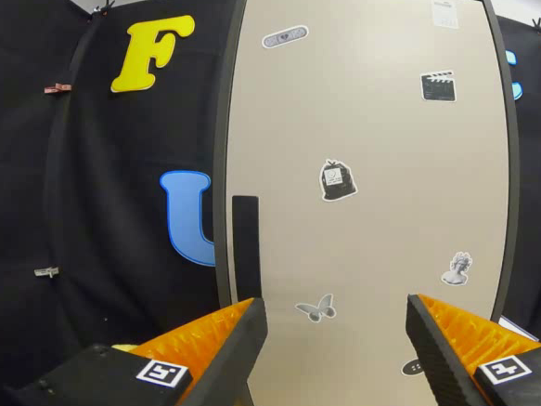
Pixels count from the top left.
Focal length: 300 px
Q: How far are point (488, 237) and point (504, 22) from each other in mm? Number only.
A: 1058
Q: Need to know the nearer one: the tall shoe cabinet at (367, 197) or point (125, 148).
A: tall shoe cabinet at (367, 197)
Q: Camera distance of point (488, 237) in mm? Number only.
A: 299
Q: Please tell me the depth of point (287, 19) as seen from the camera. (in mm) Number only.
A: 332
